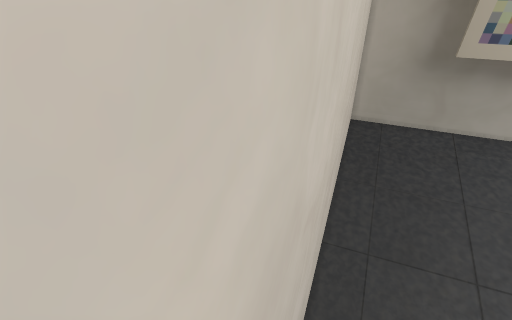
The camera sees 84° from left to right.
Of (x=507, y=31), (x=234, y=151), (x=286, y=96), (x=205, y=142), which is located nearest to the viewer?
(x=205, y=142)

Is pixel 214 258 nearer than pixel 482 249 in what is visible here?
Yes

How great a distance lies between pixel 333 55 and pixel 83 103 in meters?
0.604

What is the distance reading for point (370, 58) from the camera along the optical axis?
2.414 m

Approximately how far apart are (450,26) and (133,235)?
2636 millimetres

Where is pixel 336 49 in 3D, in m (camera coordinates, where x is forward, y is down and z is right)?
(0.637, -0.248, 0.180)

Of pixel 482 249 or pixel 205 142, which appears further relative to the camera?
pixel 482 249

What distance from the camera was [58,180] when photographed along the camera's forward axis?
3.15 inches

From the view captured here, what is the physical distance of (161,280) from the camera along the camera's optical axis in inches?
5.51

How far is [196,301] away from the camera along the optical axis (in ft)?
0.603

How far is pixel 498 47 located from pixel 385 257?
1.589m

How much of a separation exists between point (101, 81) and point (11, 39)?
25mm

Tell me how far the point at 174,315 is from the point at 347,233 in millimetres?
1972

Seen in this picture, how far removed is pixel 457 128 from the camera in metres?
2.556

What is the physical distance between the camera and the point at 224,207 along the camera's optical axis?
0.198 metres

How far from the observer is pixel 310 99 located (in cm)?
44.2

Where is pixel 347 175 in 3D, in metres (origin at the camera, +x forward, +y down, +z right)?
(2.343, 0.128, 0.754)

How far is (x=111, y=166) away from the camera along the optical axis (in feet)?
0.318

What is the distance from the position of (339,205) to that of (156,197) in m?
2.146

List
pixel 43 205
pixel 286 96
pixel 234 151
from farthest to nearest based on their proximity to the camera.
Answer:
pixel 286 96
pixel 234 151
pixel 43 205

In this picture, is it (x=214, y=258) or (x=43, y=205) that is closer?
(x=43, y=205)

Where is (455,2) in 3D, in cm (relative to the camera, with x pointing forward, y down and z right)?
(196.3, -108.8, 137.8)

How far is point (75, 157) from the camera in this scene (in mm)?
84
